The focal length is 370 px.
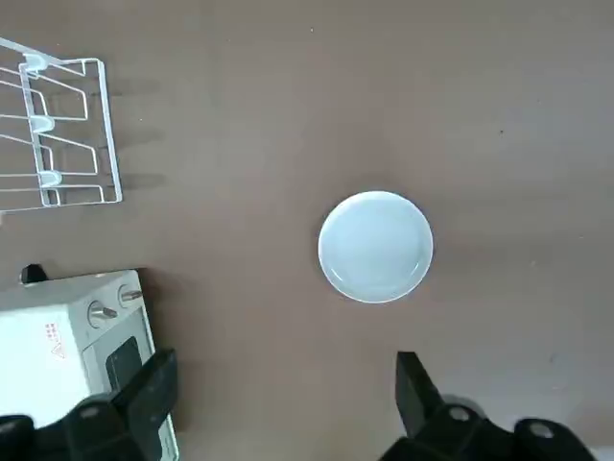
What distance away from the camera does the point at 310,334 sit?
65.3cm

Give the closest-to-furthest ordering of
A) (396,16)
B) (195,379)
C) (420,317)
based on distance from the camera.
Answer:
1. (396,16)
2. (420,317)
3. (195,379)

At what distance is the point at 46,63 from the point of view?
46.4 centimetres

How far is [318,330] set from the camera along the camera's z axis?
0.65 meters

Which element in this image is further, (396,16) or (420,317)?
(420,317)

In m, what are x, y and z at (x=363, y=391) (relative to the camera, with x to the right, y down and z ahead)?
(0.098, 0.279, 0.666)

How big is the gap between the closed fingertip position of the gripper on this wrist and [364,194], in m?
0.46

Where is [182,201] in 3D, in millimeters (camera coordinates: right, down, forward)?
(-212, -58, 626)

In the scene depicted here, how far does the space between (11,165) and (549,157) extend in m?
0.89

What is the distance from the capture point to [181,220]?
2.074 feet

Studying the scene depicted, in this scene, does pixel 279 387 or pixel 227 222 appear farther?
pixel 279 387

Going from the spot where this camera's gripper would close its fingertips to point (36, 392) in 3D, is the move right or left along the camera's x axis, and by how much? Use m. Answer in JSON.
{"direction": "left", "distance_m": 0.336}

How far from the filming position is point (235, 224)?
62.8 cm

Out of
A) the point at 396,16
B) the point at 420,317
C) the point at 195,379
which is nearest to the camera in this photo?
the point at 396,16

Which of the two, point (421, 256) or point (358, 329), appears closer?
point (421, 256)

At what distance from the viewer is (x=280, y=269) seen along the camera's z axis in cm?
63.7

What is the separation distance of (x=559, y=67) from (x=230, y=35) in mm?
508

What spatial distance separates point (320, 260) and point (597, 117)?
0.48 meters

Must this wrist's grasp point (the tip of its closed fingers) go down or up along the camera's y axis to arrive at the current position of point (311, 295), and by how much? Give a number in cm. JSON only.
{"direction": "down", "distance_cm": 5.2}

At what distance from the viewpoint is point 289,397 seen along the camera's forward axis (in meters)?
0.68

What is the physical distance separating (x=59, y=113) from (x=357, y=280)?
1.861 ft

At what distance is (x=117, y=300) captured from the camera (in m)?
0.55

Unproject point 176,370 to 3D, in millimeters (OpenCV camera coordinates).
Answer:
(-50, 51, 141)

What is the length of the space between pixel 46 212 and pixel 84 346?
0.30 metres

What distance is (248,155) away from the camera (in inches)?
23.95

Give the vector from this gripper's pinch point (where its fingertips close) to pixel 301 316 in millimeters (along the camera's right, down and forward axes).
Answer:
(-4, 90, 493)

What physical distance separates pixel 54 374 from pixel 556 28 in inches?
33.35
